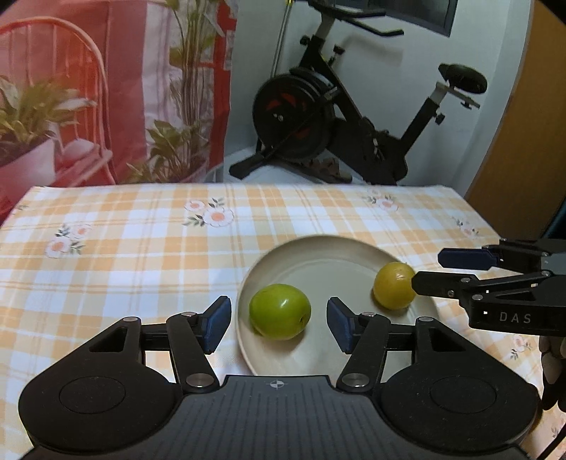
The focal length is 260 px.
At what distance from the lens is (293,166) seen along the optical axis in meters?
1.43

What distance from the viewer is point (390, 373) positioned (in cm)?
19.0

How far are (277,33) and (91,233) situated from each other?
1511mm

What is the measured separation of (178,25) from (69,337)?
2.301 ft

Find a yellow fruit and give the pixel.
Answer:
(394, 285)

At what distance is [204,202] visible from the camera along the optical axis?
0.34 meters

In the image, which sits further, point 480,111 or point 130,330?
point 480,111

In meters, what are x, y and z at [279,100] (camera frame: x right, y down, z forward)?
(0.017, -0.690, 1.189)

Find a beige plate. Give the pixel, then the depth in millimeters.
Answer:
[353,247], 282 millimeters

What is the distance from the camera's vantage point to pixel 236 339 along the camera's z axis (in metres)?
0.21

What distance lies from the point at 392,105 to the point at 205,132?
95.0 cm

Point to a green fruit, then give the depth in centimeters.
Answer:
[279, 311], 19.0 centimeters

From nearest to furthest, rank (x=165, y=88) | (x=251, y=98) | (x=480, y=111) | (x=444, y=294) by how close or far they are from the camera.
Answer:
(x=444, y=294)
(x=165, y=88)
(x=480, y=111)
(x=251, y=98)

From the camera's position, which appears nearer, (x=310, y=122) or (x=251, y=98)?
(x=310, y=122)

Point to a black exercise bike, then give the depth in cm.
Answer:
(336, 117), 113.2 cm

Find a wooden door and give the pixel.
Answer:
[523,141]

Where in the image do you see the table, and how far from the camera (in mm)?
(141, 247), 265 mm

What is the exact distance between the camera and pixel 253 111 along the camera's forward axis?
1.32 meters

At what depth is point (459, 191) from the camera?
1144mm

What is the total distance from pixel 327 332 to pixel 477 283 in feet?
0.44

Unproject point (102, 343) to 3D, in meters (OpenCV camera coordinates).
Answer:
(-0.060, 0.036, 0.072)

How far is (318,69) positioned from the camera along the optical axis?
101.8 cm

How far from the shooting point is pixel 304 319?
0.651 feet
